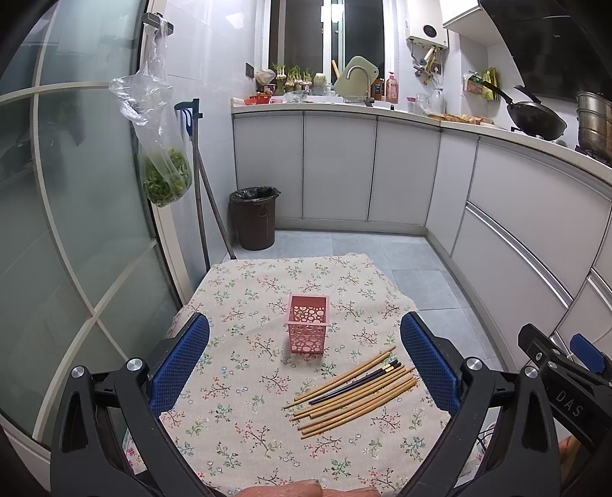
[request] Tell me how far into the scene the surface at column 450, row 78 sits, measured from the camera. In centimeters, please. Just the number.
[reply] 118.4
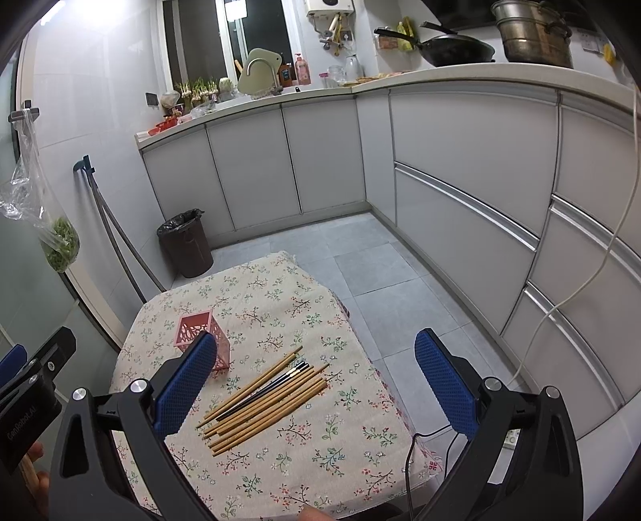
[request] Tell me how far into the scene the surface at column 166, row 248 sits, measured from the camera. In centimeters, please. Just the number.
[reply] 114.6
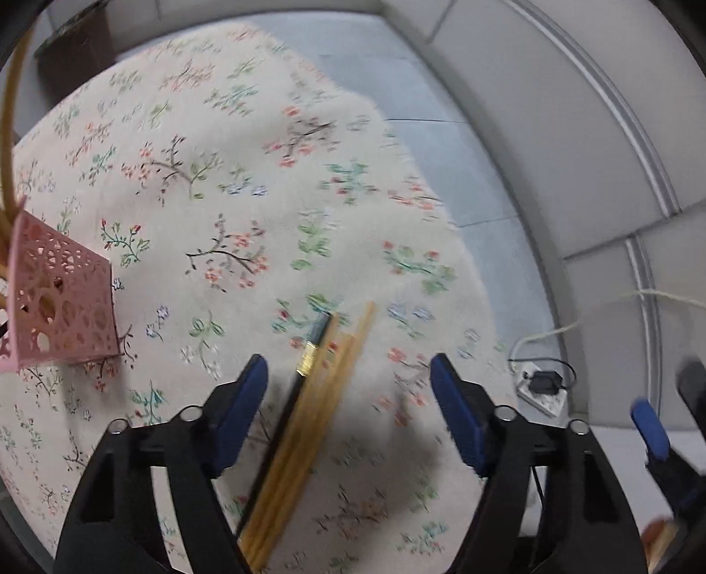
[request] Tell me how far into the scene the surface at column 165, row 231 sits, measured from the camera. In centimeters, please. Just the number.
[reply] 15.8
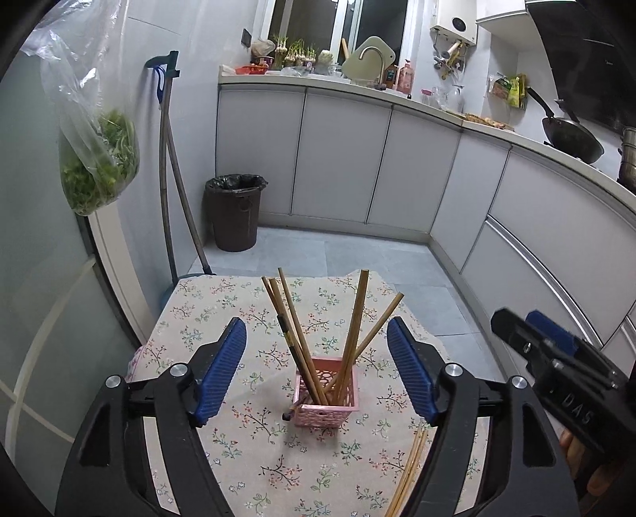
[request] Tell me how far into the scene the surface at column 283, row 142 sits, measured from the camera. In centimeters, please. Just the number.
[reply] 104.2
